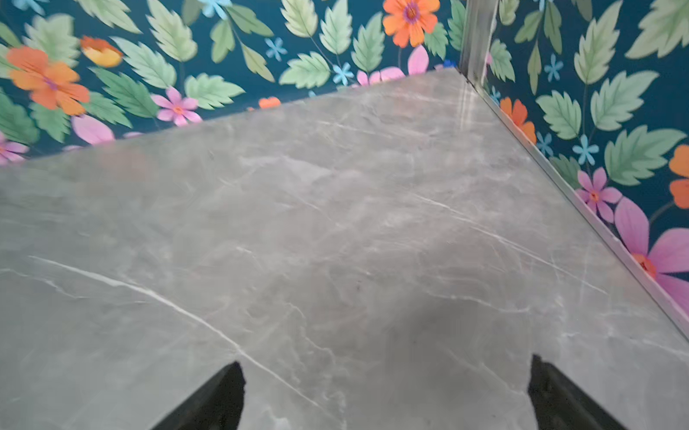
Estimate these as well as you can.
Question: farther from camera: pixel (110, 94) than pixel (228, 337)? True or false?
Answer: true

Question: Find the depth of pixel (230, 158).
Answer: The z-distance from the camera to pixel (230, 158) is 398 millimeters.

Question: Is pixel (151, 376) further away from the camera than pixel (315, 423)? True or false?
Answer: true

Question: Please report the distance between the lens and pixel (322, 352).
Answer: The camera's distance to pixel (322, 352) comes out to 232 millimeters.

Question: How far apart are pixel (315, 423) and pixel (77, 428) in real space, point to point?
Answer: As the crow flies, pixel (315, 423) to pixel (77, 428) is 171 millimeters.

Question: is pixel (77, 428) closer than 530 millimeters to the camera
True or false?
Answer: true

